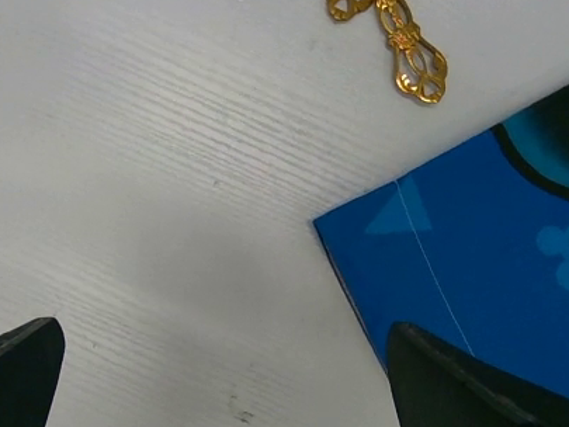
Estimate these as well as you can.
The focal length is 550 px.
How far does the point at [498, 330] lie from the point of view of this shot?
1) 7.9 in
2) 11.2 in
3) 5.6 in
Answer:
2
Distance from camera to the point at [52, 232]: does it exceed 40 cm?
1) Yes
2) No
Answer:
2
